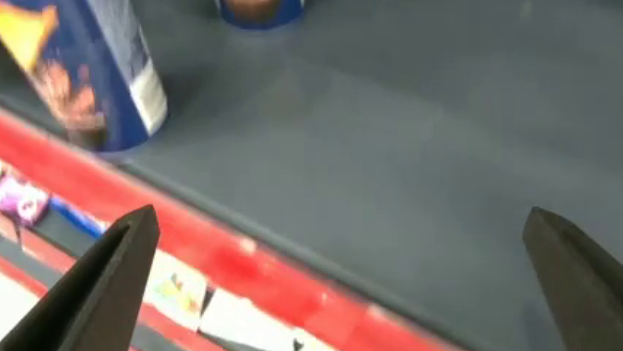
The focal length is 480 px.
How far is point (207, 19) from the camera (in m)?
0.355
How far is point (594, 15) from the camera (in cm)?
34.3
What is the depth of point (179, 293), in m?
0.683
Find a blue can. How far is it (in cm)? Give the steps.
Location: (261, 0)
Edges: (217, 2), (303, 2)
Span in the image = 303 - 217 = 86 px
Physical span ≈ 5.9 cm
Depth = focal length * physical span / span in the image = 480 * 5.9 / 86 = 32.9 cm
